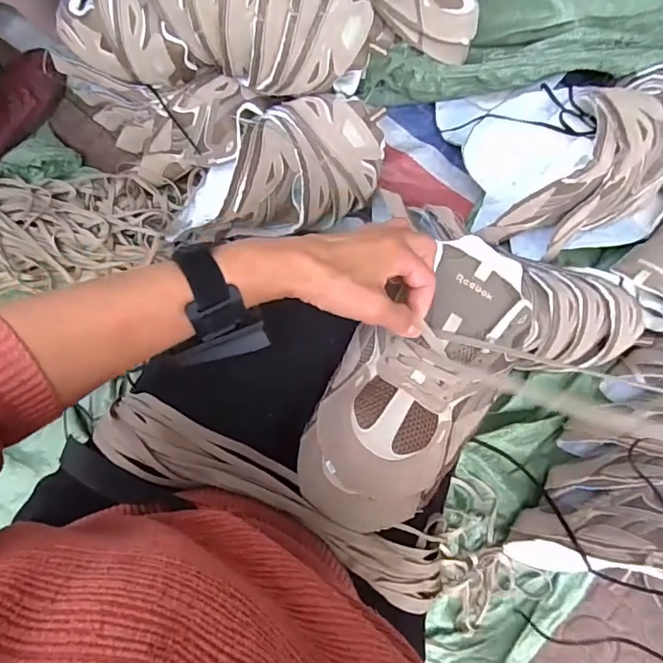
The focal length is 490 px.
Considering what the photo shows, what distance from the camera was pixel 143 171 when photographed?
0.748 meters

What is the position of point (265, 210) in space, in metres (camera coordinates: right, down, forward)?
(-0.088, -0.160, 0.637)

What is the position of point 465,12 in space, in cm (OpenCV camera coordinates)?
(17.6, -42.1, 64.2)

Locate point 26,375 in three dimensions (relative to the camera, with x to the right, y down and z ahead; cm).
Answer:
(-15.9, 2.3, 24.9)

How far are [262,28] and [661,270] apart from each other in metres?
0.601

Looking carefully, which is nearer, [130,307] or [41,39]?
[130,307]

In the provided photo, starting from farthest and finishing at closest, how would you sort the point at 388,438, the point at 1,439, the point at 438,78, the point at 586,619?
the point at 586,619 > the point at 438,78 > the point at 388,438 > the point at 1,439

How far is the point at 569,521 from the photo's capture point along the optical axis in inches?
28.10

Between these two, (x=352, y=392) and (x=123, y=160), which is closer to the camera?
(x=352, y=392)

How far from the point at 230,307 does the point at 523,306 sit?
245mm

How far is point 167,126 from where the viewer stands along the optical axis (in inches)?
26.50

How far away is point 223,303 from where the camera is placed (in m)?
0.304

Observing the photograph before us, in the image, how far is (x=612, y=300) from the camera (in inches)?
25.73

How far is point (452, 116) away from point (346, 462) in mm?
633

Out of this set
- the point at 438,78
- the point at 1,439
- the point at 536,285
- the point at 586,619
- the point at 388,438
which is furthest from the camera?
the point at 586,619

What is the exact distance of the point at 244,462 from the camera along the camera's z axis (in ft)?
1.336

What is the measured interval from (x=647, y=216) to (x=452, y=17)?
15.56 inches

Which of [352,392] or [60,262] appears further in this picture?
[60,262]

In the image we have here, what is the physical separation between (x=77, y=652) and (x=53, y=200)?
2.493ft

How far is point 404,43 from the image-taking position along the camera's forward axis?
0.681 m

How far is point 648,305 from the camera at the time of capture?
0.754 m

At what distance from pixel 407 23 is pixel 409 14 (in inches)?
0.45

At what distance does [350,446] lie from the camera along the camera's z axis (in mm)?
376
